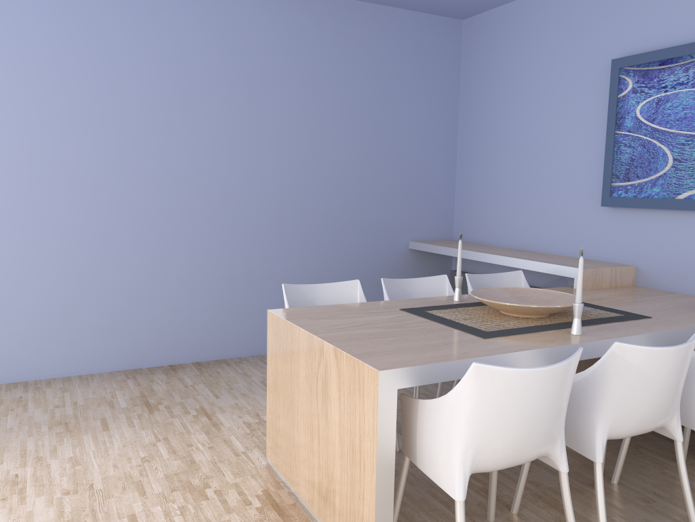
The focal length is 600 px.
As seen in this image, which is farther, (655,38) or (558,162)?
(558,162)

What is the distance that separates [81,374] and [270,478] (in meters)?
1.99

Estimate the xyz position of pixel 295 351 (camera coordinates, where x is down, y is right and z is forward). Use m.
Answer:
(0.37, -0.21, 2.45)

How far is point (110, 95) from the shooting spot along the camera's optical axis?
389 cm

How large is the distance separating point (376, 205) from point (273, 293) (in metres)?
1.11

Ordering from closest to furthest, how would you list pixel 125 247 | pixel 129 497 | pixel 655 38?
pixel 129 497 → pixel 655 38 → pixel 125 247

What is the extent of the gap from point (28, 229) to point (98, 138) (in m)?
0.71

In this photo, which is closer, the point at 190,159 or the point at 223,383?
the point at 223,383

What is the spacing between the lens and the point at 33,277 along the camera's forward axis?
150 inches

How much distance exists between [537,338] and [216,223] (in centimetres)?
266

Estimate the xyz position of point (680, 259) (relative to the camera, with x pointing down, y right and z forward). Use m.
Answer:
(-0.01, 1.90, 3.43)

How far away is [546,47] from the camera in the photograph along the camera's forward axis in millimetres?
4261

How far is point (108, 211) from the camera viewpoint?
396 centimetres

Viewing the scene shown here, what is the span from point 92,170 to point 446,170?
2.82 metres

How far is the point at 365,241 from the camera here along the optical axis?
4886 mm

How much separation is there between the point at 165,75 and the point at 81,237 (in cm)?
121

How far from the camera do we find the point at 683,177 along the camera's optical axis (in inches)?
131

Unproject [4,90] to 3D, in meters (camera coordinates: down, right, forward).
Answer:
(-1.03, -2.06, 3.61)

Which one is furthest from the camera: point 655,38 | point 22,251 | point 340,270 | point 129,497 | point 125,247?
point 340,270

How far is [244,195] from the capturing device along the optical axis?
14.4ft

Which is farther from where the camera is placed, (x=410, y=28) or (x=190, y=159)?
(x=410, y=28)

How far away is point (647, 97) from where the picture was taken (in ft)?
11.5

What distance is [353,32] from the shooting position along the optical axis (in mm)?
4621
